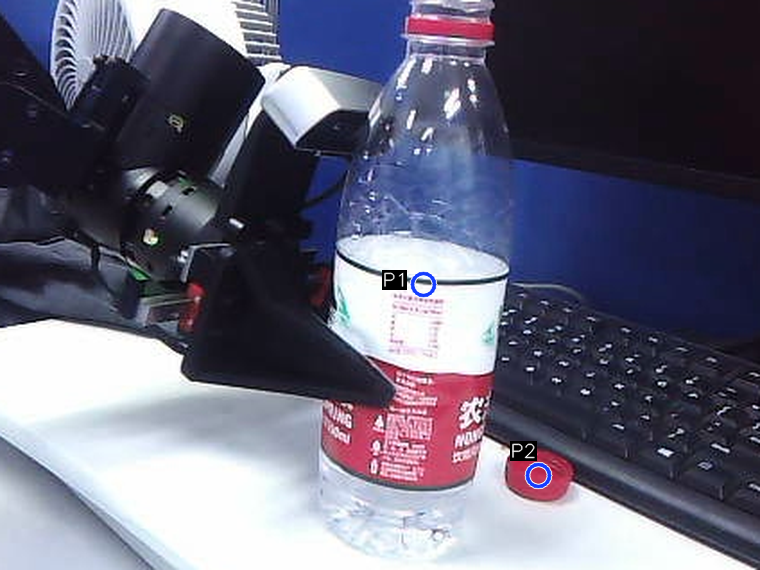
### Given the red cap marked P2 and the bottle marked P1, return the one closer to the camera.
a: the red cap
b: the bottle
b: the bottle

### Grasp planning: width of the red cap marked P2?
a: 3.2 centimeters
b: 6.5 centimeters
a: 3.2 centimeters

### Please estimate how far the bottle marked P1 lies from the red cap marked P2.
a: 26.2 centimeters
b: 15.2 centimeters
b: 15.2 centimeters

